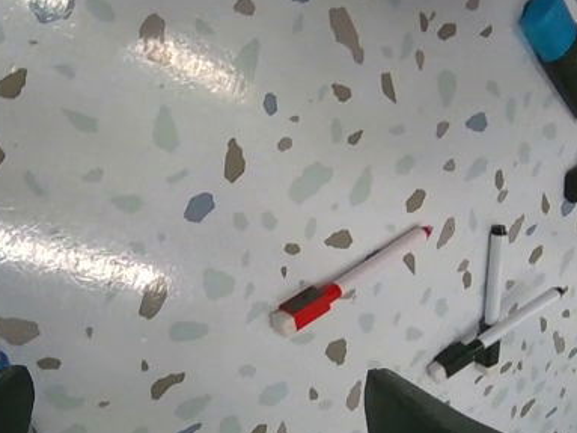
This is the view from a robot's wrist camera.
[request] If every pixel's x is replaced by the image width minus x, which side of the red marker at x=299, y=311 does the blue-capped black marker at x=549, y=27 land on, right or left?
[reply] left
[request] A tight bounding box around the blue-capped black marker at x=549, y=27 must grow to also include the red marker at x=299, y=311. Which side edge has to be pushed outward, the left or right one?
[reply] left
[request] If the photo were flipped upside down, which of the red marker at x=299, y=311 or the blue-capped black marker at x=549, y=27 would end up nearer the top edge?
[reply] the red marker
